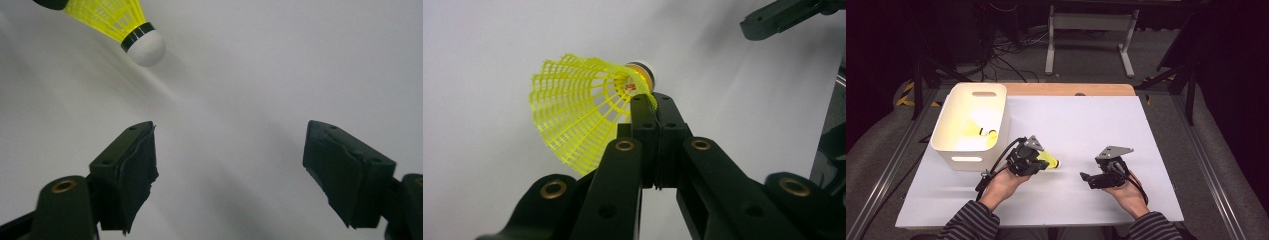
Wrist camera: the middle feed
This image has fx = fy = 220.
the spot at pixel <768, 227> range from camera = 0.045 m
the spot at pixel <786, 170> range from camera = 0.184 m
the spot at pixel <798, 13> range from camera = 0.130 m
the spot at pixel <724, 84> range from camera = 0.205 m
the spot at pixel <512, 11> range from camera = 0.204 m
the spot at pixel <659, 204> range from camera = 0.162 m
